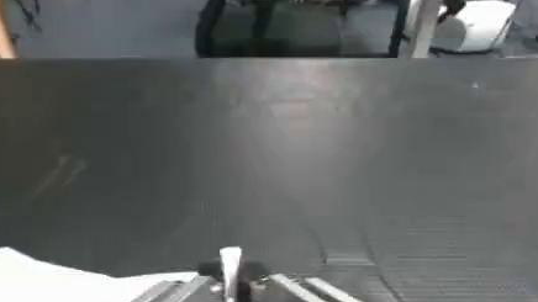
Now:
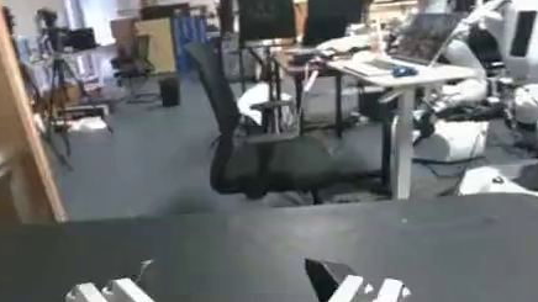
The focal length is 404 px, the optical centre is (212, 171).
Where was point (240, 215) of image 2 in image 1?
[230, 61]
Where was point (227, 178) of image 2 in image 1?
[215, 39]
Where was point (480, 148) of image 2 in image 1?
[501, 39]
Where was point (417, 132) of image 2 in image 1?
[444, 7]
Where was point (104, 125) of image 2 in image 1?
out of view
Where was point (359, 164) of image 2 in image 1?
[364, 47]
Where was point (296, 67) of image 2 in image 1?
out of view
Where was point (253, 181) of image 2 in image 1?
[245, 49]
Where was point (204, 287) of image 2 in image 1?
[161, 160]
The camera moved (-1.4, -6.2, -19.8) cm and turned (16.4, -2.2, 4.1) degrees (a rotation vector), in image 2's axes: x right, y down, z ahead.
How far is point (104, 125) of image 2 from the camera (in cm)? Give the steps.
Match in image 1: out of view, so can't triangulate
Depth ≈ 471.4 cm
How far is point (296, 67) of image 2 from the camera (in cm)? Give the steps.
Match in image 1: out of view, so can't triangulate
Depth ≈ 229.4 cm
